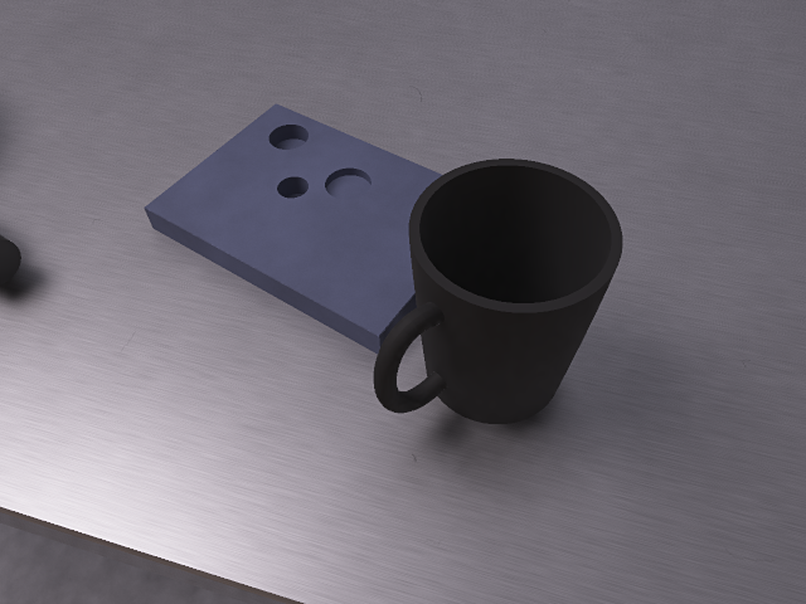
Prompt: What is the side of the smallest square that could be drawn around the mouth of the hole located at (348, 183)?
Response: 2.9 centimetres.

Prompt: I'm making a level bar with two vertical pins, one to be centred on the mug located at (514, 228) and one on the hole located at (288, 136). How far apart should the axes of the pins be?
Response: 21.0 centimetres.

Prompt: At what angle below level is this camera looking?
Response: 52 deg.

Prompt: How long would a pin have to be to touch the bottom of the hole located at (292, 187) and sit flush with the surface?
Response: 1.5 centimetres.

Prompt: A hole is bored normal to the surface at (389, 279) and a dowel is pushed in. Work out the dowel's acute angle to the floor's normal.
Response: 0 deg.

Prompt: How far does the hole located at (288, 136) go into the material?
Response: 1.2 centimetres.

